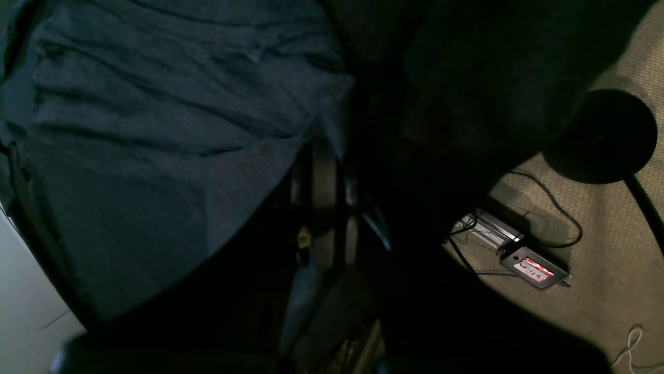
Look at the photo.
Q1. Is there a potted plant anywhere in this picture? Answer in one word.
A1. No

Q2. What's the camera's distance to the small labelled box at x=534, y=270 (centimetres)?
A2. 71.6

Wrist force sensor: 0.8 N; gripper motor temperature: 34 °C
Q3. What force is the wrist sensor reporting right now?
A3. The wrist force sensor is reporting 0.8 N.

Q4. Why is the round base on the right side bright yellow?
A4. The round base on the right is actually black, not yellow.

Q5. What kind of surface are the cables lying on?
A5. They are lying on a beige-brown floor that looks like carpet.

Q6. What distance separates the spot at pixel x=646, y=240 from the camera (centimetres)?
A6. 63.7

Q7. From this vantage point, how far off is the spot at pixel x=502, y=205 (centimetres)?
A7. 75.1

